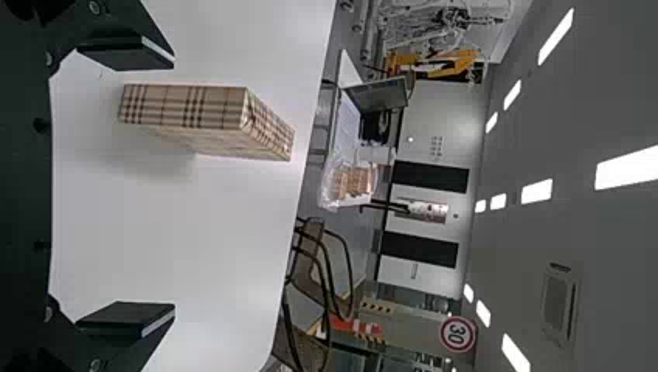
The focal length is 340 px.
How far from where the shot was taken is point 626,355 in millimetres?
2563

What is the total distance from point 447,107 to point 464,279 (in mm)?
5299

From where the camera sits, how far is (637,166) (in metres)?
2.71

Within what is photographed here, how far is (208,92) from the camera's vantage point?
0.776ft

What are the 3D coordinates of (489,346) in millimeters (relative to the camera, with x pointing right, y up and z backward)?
(2939, -3073, -6330)

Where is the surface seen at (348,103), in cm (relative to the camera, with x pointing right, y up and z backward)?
(5.7, 32.7, -135.3)

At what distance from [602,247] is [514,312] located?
8.556 feet

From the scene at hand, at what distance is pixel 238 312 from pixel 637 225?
11.009 feet

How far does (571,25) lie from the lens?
184.46 inches

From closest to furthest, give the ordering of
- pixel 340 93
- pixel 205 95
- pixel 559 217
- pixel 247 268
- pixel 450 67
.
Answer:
pixel 205 95, pixel 247 268, pixel 340 93, pixel 559 217, pixel 450 67

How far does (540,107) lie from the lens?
218.11 inches

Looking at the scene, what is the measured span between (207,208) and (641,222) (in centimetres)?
339.4

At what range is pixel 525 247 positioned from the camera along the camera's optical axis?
522.6 cm

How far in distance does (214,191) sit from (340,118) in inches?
37.31

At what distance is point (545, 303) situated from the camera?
4.02 meters

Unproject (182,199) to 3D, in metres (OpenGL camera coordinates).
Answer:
(-0.152, -0.015, -0.337)

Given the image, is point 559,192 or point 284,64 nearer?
point 284,64

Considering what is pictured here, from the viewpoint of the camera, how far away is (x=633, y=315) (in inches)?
100.15

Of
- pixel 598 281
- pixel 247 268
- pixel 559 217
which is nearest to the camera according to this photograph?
pixel 247 268

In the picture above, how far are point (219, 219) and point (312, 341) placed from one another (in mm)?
1360

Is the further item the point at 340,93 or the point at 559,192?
the point at 559,192

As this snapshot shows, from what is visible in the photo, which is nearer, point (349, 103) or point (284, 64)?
point (284, 64)

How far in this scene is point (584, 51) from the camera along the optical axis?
13.674 feet
